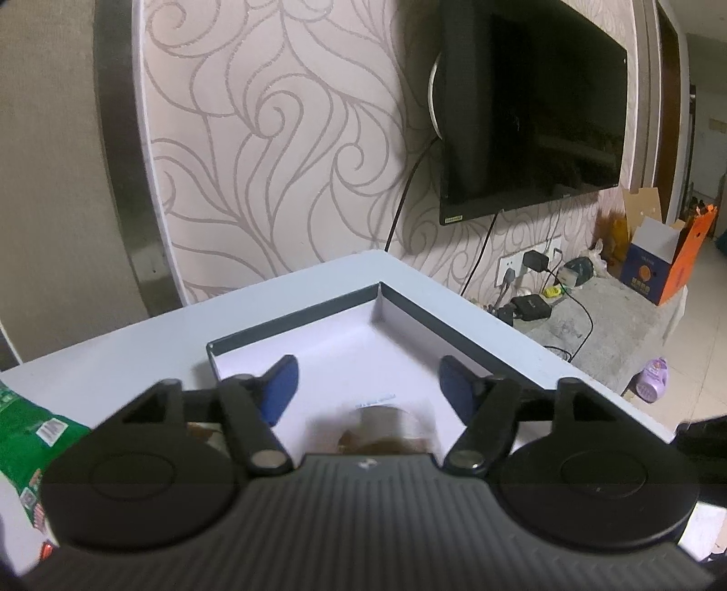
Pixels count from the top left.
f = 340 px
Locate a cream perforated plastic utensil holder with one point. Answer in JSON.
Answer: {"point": null}
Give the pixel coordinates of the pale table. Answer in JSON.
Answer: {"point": [114, 359]}
